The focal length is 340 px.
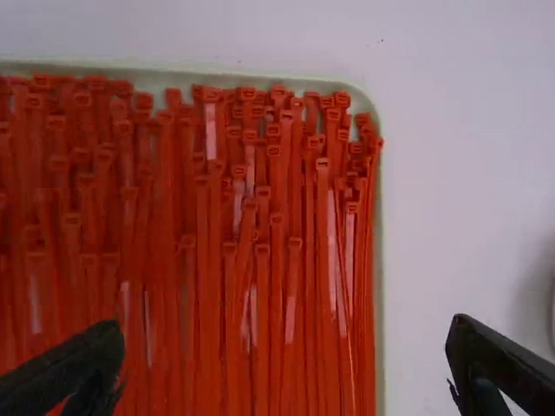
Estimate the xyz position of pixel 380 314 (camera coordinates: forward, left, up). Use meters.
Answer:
(0.260, -0.073, -0.079)

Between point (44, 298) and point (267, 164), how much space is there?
5.86 inches

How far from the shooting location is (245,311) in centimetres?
21.9

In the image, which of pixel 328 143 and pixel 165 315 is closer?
pixel 165 315

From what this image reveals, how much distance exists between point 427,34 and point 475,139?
3.70 inches

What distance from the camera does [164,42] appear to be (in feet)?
0.677

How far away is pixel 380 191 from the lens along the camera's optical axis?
0.245 meters

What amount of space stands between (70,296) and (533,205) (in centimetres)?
36.7

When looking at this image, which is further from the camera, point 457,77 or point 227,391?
point 457,77

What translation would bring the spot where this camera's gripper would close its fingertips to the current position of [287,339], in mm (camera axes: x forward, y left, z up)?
(133, -1, -52)

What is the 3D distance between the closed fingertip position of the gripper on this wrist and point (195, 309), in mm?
131

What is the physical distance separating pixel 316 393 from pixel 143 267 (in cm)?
14.8

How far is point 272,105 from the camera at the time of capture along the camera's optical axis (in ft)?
0.719

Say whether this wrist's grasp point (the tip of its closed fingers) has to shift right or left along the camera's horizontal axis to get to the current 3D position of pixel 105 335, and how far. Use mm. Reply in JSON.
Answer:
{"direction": "left", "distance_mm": 45}

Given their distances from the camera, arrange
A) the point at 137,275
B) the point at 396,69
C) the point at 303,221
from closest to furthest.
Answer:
the point at 137,275, the point at 303,221, the point at 396,69

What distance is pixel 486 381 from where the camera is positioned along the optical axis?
7.9cm

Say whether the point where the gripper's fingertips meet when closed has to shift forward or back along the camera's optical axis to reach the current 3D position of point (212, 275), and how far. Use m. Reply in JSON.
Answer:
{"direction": "forward", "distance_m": 0.116}

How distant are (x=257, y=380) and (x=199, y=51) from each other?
0.217 metres

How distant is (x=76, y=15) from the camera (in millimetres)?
192

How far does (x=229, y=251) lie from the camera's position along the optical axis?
0.701 ft

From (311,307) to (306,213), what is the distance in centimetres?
6.5

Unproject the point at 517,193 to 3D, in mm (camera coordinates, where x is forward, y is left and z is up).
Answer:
(296, -205, 16)

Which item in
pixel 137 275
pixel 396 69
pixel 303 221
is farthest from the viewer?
pixel 396 69

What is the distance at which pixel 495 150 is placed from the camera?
28.7cm

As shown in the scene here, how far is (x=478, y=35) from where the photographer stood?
27.8cm

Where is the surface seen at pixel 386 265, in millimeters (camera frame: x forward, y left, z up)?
(260, -78, -42)

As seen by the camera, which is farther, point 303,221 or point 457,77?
point 457,77
